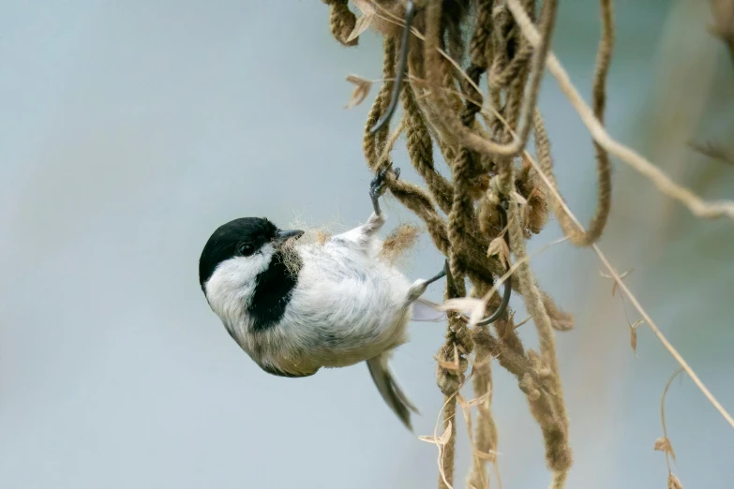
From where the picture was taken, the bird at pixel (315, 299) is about 303 mm away.
